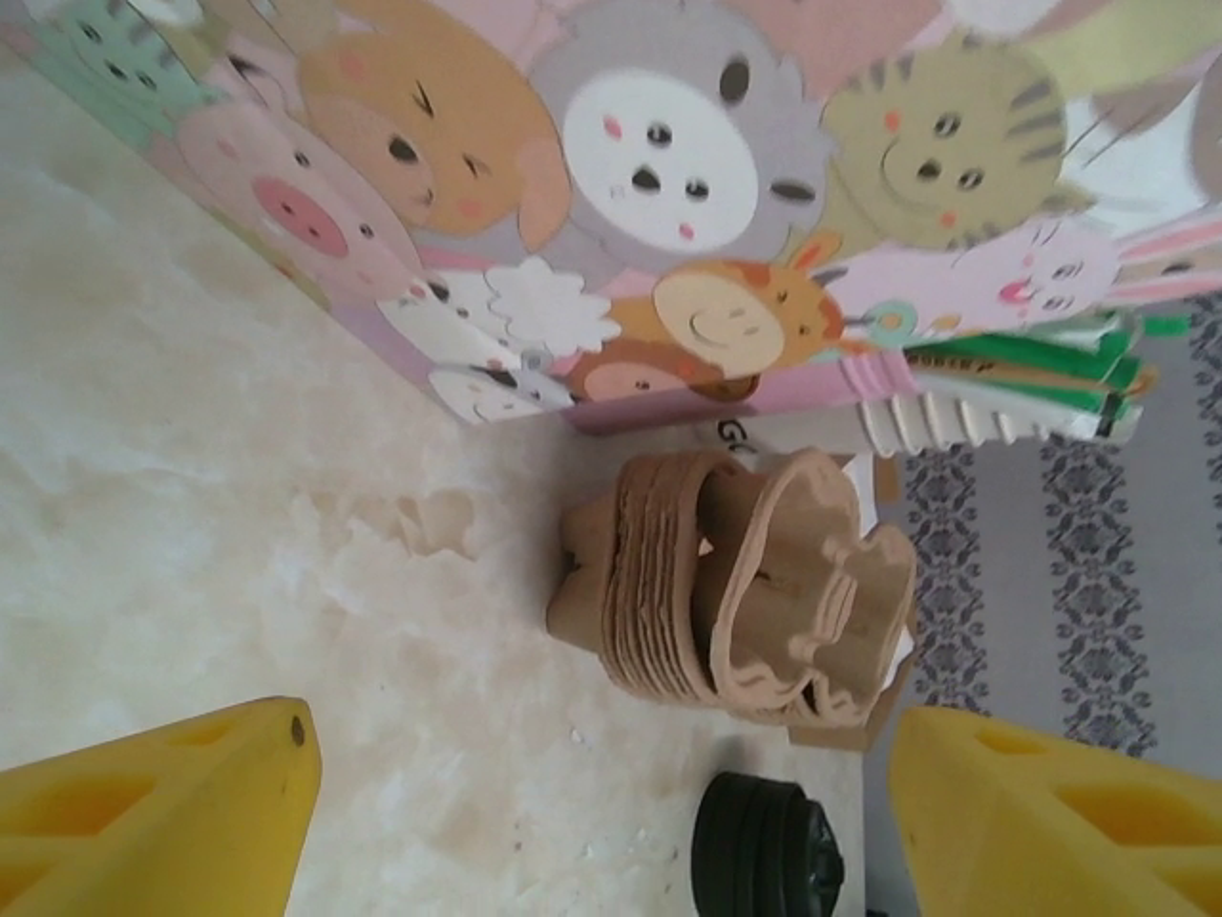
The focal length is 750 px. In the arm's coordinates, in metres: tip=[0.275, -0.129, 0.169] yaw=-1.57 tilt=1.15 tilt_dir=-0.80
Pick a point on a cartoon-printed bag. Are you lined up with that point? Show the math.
Cartoon-printed bag: at (621, 214)
Where the gripper would land, going straight down: (40, 688)
Offset right in the picture ≈ 0.052 m
Offset up in the picture ≈ 0.109 m
Picture right, in the arm's axes = (cos(yaw), sin(yaw)) = (cos(-1.57), sin(-1.57)) = (0.001, -1.000)
Picture up, in the arm's axes = (-sin(yaw), cos(yaw)) = (1.000, 0.001)
Move = offset right × picture right + offset up × picture up = 0.052 × (0.001, -1.000) + 0.109 × (1.000, 0.001) = (0.109, -0.052) m
Target = tip + move = (0.275, -0.129) + (0.109, -0.052) = (0.384, -0.181) m
Distance to move = √(0.109² + (-0.052)²) = 0.121 m
Lined up (within 0.02 m)? 0.121 ≥ 0.02, so no
